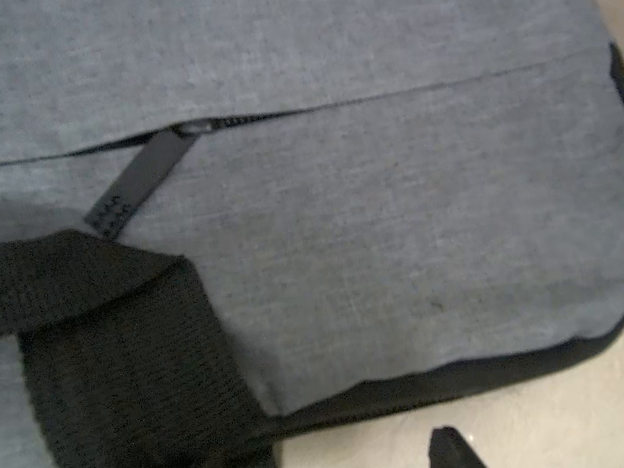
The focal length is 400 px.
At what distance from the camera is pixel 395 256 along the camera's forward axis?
0.352 ft

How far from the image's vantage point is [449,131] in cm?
11.4

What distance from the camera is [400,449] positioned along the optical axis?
4.83 inches

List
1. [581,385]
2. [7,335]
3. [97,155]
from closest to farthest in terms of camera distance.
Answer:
[7,335] < [97,155] < [581,385]

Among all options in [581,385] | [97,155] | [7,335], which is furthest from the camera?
[581,385]

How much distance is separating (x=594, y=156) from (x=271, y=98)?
9.4cm

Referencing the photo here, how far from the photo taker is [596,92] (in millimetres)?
117

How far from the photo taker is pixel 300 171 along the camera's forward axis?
0.362 feet

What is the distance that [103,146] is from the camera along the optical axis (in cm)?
10.9

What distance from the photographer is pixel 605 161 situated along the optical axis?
11.3 centimetres

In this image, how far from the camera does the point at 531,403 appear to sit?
5.00 inches

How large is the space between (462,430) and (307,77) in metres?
0.11

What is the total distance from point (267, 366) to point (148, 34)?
0.293 ft

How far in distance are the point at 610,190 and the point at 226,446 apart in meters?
0.12

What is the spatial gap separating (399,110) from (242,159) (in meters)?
0.05

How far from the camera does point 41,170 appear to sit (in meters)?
0.10

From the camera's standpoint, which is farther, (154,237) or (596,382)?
(596,382)

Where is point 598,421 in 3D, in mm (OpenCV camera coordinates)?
(93, 57, 128)

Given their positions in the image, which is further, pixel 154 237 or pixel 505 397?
pixel 505 397

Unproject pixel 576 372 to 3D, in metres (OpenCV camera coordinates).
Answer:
(0.087, 0.042, 0.129)

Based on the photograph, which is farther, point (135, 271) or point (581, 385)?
point (581, 385)

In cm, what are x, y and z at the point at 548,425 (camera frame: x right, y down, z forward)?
(7.6, 5.7, 12.7)

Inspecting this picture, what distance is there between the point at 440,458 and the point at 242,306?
0.181ft
